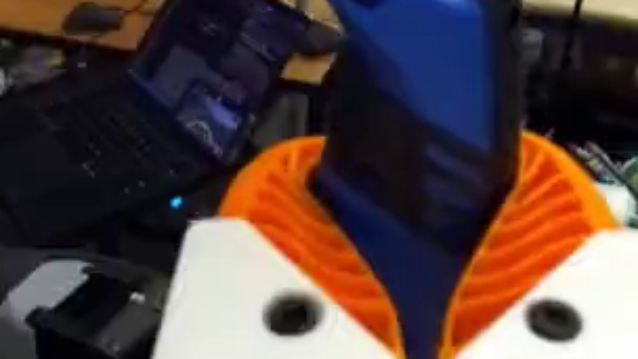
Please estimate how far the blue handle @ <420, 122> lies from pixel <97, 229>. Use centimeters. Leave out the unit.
80.1

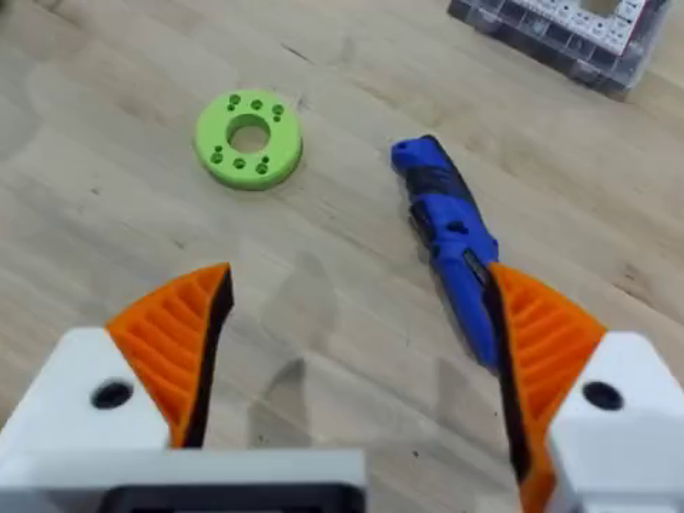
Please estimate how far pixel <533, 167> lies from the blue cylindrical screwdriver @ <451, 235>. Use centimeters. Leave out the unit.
13.2

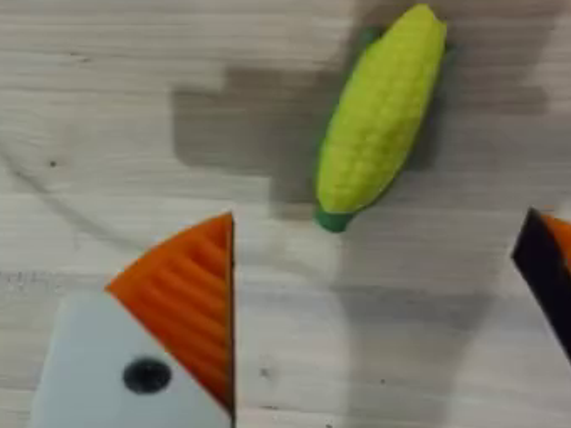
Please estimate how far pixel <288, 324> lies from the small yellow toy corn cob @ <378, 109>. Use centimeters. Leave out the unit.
14.2

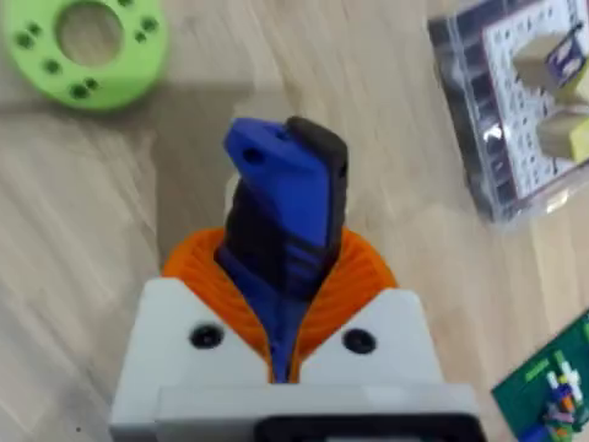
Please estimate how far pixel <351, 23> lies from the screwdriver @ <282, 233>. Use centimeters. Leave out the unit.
21.3

